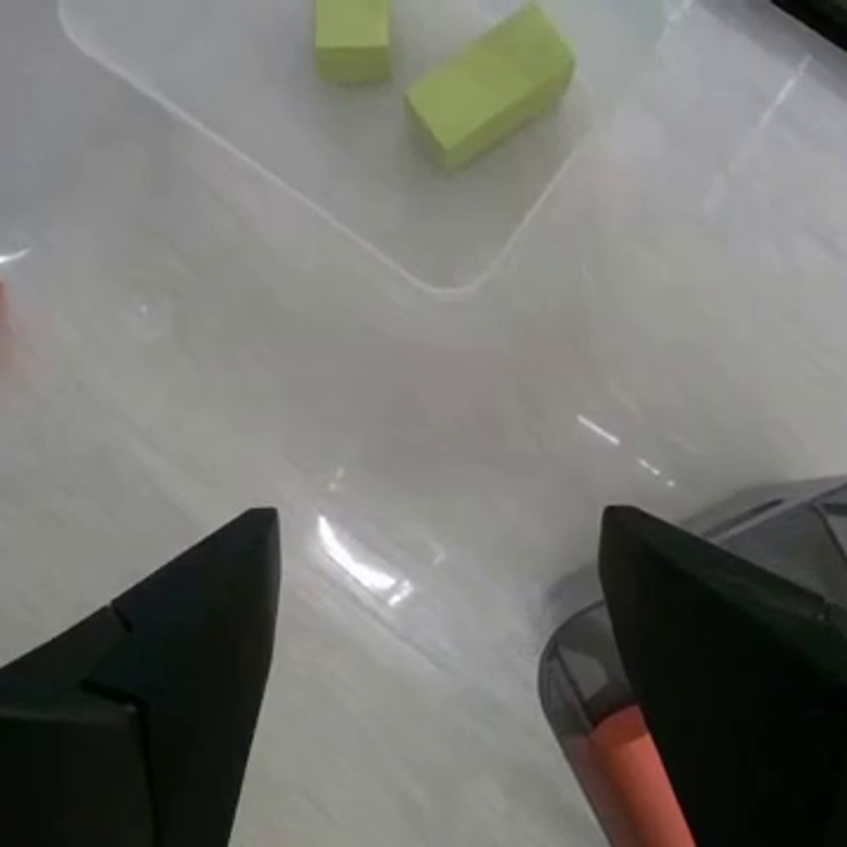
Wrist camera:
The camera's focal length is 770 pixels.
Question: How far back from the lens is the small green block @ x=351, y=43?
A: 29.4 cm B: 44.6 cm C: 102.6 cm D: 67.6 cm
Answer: A

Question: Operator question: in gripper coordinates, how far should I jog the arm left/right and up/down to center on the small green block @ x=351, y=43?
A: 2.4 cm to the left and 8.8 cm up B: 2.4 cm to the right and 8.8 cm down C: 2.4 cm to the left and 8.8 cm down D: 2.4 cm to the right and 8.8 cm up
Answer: A

